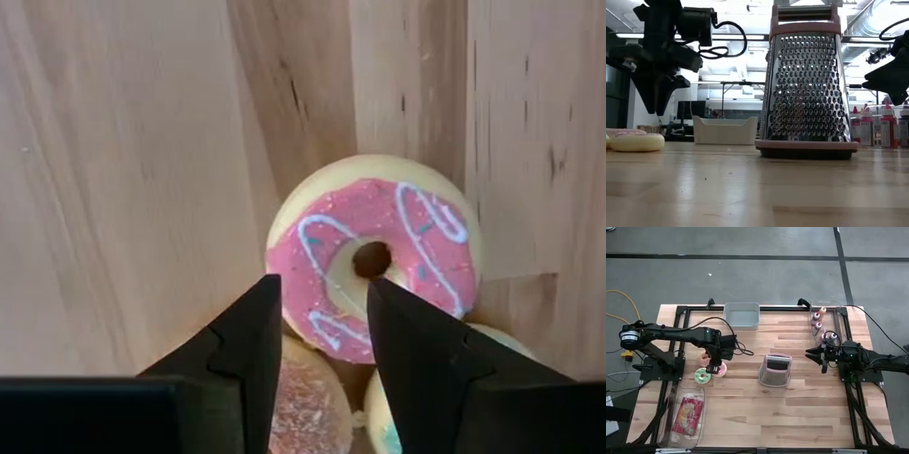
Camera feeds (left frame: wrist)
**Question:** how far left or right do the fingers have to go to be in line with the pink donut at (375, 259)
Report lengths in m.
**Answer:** From here, 0.026 m to the right.

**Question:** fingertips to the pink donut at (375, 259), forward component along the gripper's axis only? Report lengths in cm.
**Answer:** About 6.1 cm.

